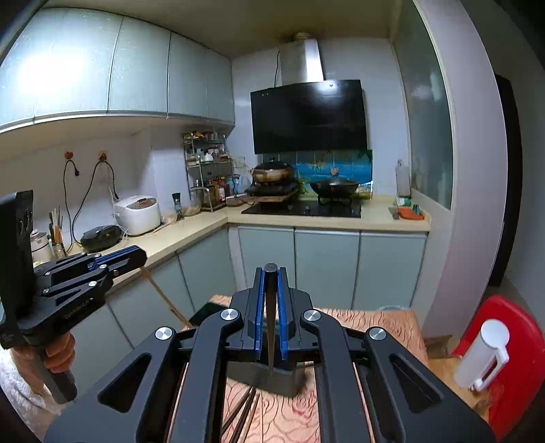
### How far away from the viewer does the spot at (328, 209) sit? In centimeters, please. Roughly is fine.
Around 125 centimeters.

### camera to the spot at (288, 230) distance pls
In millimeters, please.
I'd estimate 1170 millimeters.

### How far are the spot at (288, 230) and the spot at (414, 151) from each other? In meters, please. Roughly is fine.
It comes to 1.03 meters.

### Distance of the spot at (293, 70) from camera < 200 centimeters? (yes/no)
yes

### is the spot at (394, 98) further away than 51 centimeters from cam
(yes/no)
yes

